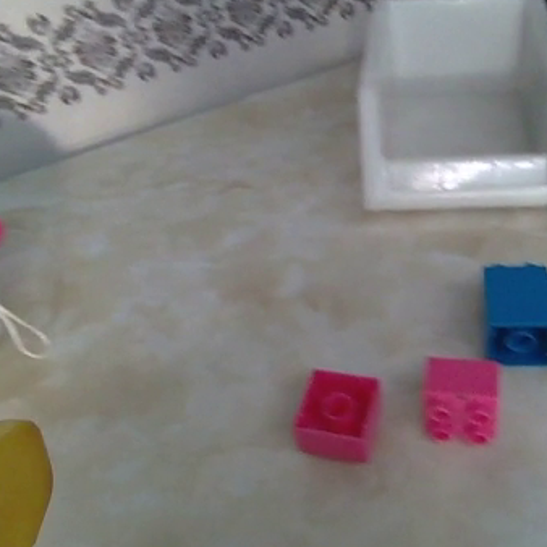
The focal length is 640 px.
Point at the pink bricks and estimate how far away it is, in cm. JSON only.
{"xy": [339, 413], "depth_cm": 27.7}
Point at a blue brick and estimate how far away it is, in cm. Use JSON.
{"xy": [517, 313], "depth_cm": 29.1}
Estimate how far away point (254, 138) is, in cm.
48.7
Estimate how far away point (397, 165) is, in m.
0.366
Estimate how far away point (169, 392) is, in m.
0.315
